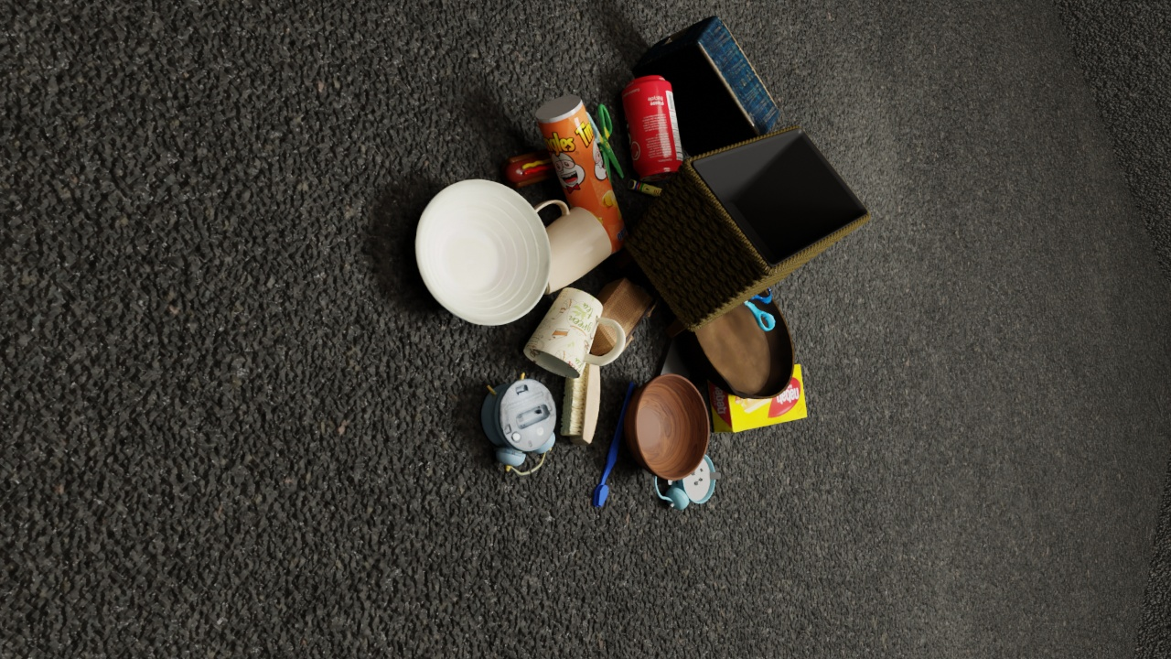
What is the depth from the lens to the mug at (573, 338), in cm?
107.6
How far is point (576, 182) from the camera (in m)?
1.081
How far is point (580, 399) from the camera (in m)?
1.097
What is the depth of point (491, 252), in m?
0.992
